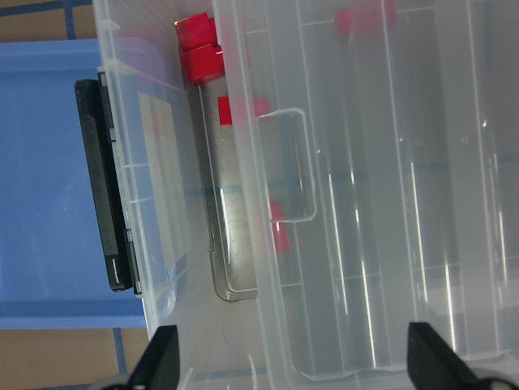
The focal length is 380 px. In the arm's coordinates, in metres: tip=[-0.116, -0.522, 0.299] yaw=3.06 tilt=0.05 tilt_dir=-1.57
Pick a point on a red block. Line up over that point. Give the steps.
Red block: at (195, 30)
Going straight down, the gripper lands at: (275, 229)
Offset right in the picture ≈ -0.081 m
Offset up in the picture ≈ 0.220 m
Picture right, in the arm's axes = (cos(yaw), sin(yaw)) = (cos(3.06), sin(3.06)) = (-0.997, 0.082)
Picture up, in the arm's axes = (-sin(yaw), cos(yaw)) = (-0.082, -0.997)
Move = offset right × picture right + offset up × picture up = -0.081 × (-0.997, 0.082) + 0.220 × (-0.082, -0.997) = (0.063, -0.226) m
New position = tip + move = (-0.116, -0.522) + (0.063, -0.226) = (-0.053, -0.748) m
Distance to move = √(0.063² + (-0.226)²) = 0.235 m
Lined up to begin with (within 0.02 m)? 0.235 ≥ 0.02, so no
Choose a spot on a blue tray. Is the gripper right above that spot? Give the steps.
Blue tray: at (53, 272)
Going straight down, the gripper lands at: (275, 229)
Offset right in the picture ≈ -0.278 m
Offset up in the picture ≈ -0.052 m
Picture right, in the arm's axes = (cos(yaw), sin(yaw)) = (cos(3.06), sin(3.06)) = (-0.997, 0.082)
Picture up, in the arm's axes = (-sin(yaw), cos(yaw)) = (-0.082, -0.997)
Move = offset right × picture right + offset up × picture up = -0.278 × (-0.997, 0.082) + (-0.052) × (-0.082, -0.997) = (0.281, 0.029) m
New position = tip + move = (-0.116, -0.522) + (0.281, 0.029) = (0.165, -0.493) m
Distance to move = √(0.281² + 0.029²) = 0.282 m
Lined up (within 0.02 m)? 0.282 ≥ 0.02, so no
